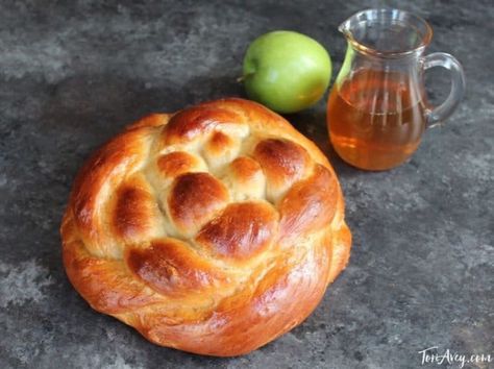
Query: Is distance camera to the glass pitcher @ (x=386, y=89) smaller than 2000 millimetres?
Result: Yes
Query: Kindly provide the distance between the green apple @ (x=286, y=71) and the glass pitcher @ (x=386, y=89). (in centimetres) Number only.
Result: 10.5
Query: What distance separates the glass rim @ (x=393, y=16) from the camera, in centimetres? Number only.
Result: 92.7
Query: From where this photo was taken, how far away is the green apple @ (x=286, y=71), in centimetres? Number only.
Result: 95.8
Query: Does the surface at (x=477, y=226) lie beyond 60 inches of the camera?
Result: No
